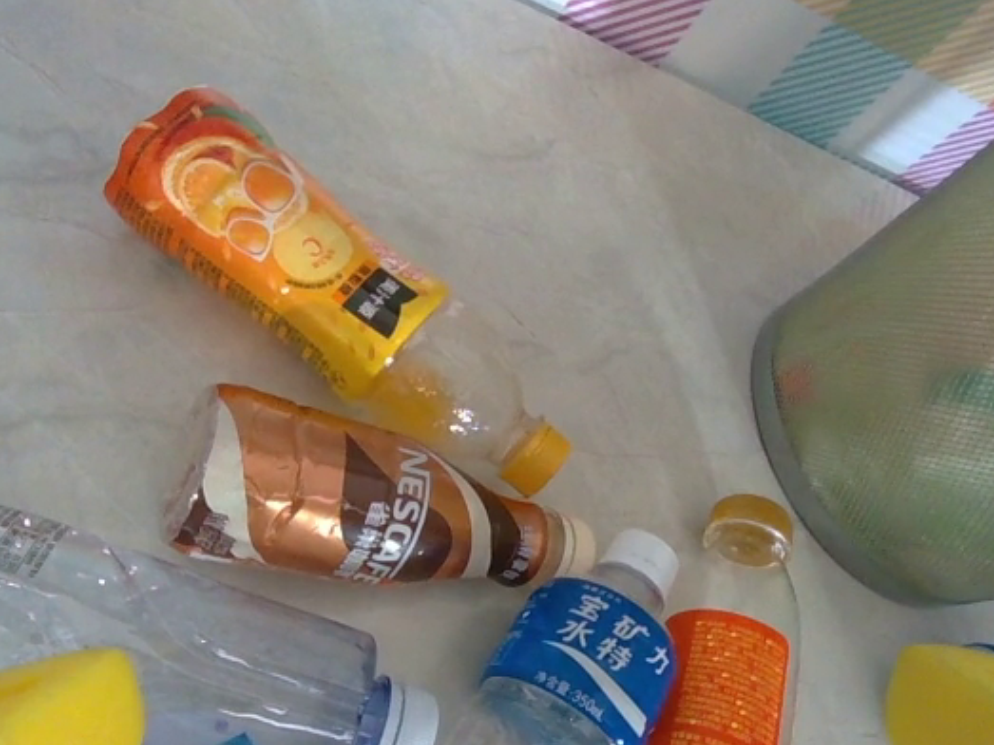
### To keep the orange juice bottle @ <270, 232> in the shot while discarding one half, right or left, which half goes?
right

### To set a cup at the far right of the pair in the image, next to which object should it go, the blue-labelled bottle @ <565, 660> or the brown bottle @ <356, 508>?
the blue-labelled bottle

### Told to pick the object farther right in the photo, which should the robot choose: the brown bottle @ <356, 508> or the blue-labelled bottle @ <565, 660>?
the blue-labelled bottle

